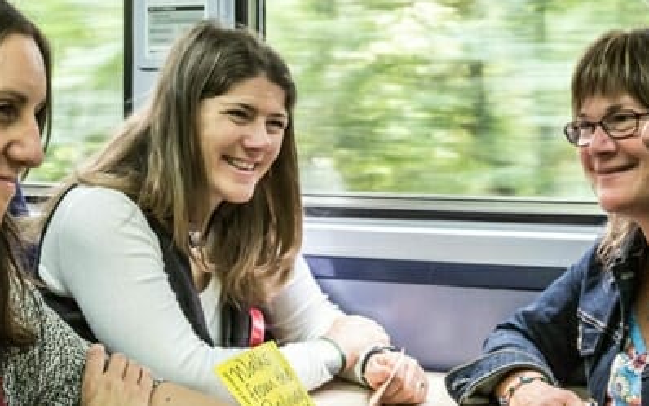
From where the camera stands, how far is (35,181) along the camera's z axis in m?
3.68

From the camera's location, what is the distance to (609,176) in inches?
81.2

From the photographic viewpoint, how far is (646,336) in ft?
6.85

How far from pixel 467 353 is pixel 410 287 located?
0.77 ft

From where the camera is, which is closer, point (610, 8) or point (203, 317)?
point (203, 317)

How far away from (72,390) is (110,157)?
2.38ft

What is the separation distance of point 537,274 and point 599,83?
30.1 inches

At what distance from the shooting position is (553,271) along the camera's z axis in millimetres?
2737

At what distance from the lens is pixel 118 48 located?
3375 mm

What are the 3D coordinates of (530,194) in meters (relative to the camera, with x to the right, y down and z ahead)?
(0.55, -0.02, 2.93)

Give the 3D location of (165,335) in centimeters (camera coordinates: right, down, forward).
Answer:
(-29, 24, 206)

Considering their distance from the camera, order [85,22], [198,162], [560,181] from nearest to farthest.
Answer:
[198,162] < [560,181] < [85,22]

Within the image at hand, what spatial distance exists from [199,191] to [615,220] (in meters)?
0.89

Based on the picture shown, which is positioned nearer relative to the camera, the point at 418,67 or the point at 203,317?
the point at 203,317

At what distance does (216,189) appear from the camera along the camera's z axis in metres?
2.47

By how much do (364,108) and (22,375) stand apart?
157cm

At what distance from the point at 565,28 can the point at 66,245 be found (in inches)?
55.9

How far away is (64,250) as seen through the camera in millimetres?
2178

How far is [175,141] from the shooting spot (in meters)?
2.39

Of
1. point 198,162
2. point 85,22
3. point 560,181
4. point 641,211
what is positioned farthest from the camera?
point 85,22

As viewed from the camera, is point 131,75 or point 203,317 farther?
point 131,75

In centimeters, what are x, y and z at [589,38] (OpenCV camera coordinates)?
(69, -43, 285)

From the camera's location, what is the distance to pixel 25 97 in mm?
1573
